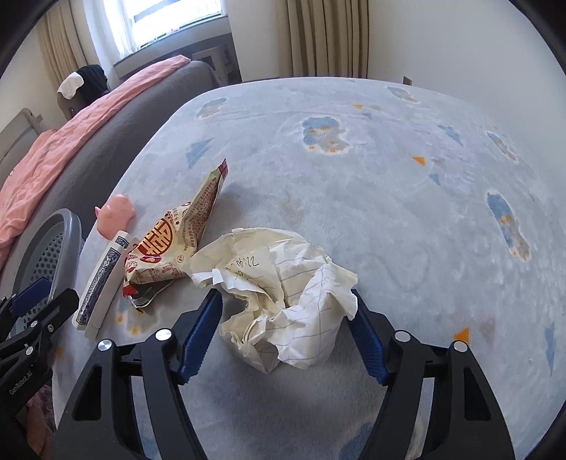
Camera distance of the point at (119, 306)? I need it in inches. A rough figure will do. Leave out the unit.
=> 5
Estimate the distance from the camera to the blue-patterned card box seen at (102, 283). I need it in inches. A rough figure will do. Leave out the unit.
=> 5
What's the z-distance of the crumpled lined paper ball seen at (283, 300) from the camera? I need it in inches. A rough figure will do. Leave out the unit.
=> 4
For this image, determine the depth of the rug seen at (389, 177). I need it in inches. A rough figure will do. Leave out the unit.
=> 7
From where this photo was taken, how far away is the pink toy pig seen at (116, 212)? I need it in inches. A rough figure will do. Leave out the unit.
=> 6
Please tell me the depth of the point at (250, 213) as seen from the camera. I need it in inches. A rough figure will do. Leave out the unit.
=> 6
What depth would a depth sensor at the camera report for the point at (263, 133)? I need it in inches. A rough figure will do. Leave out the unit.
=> 9
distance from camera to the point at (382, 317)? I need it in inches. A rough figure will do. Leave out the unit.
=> 3
